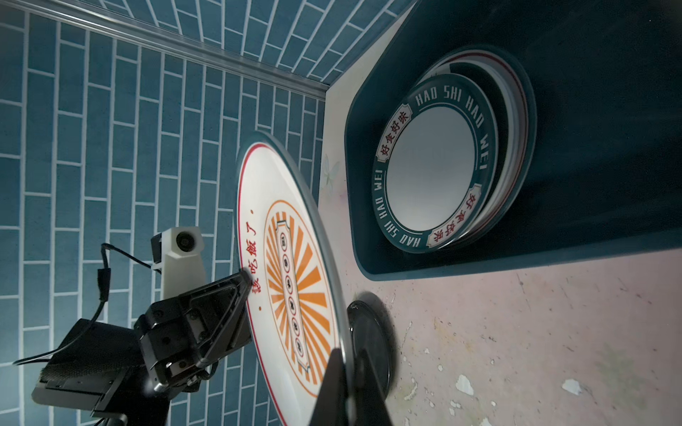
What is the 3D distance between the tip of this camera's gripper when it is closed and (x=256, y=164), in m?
0.117

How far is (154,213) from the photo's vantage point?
556 mm

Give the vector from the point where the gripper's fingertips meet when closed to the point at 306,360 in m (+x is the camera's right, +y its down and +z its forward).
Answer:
(-0.025, 0.033, 0.062)

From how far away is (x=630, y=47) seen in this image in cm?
16.1

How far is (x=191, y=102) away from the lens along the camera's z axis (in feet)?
1.878

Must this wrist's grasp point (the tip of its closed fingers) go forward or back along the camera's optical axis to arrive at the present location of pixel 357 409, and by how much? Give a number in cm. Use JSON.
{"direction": "back", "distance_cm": 2.8}

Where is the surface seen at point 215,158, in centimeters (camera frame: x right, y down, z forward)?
(-32.9, -15.2, 60.4)

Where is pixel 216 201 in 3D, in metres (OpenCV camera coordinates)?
(-0.331, -0.051, 0.613)

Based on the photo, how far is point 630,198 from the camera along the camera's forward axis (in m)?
0.156

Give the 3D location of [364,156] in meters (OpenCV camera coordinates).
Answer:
(0.028, -0.092, 0.356)

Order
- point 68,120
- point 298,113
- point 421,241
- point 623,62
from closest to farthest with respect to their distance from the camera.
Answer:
1. point 623,62
2. point 421,241
3. point 68,120
4. point 298,113

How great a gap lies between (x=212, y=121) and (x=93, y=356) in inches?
20.59

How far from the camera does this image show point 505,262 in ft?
0.516

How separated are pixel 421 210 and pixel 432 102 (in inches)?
4.41

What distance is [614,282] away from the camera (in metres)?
0.164

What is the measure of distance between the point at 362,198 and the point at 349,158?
2.37 inches

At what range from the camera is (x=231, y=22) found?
0.480m

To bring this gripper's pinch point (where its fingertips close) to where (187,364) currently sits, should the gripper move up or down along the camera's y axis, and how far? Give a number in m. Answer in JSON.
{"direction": "down", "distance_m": 0.063}

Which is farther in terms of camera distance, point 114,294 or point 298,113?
point 298,113

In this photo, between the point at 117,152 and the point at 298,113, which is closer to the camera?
the point at 117,152

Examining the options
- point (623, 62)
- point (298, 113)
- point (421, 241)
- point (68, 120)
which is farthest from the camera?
point (298, 113)

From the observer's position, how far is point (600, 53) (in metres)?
0.174

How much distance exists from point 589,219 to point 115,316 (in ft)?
2.666

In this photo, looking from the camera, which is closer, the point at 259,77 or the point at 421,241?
the point at 421,241

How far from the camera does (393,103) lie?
347mm

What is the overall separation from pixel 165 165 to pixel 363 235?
520 mm

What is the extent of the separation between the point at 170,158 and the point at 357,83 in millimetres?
460
